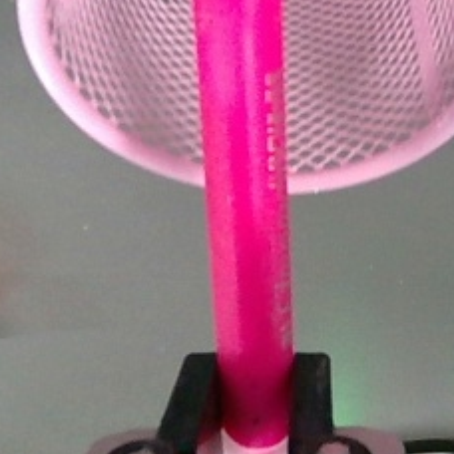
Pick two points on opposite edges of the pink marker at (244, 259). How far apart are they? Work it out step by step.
Physical size ≈ 1.4 cm
Edge pixels: (212, 261), (290, 258)
Size in the image = √((290 - 212)² + (261 - 258)²) = 78 px
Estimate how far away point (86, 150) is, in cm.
31.8
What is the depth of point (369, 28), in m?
0.192
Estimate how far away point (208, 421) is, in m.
0.141
